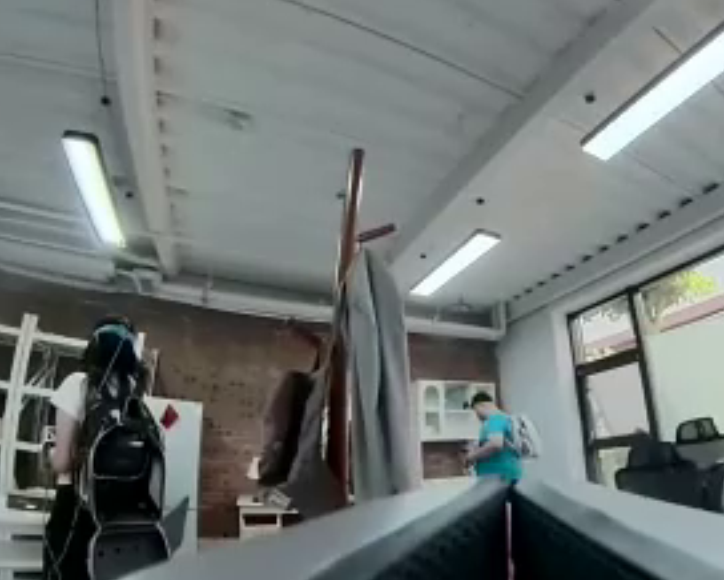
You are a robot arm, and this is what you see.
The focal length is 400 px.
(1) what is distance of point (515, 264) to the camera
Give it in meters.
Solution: I'd estimate 3.89 m.
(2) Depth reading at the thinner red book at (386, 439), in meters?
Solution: This image doesn't seem to have a thinner red book in it.
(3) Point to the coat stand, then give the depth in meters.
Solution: (350, 200), 0.80 m
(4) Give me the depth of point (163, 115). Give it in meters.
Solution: Looks like 2.43 m.
